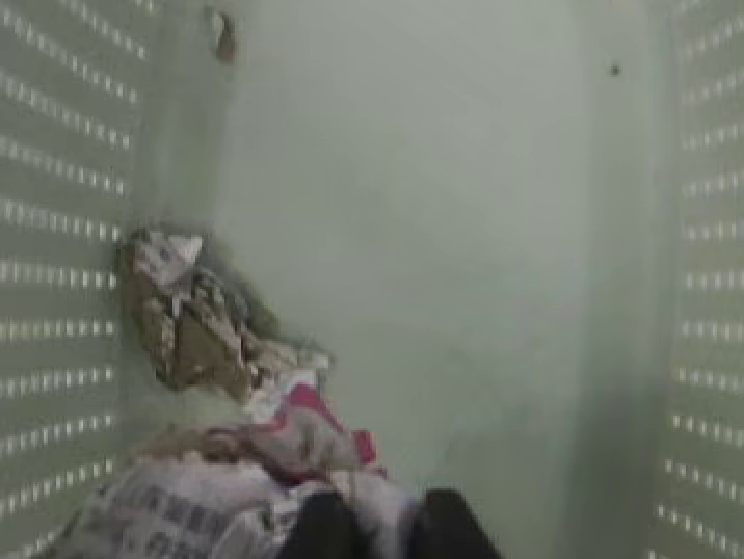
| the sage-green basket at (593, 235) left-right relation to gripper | Right. |
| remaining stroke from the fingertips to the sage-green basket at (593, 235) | 13.0 centimetres. |
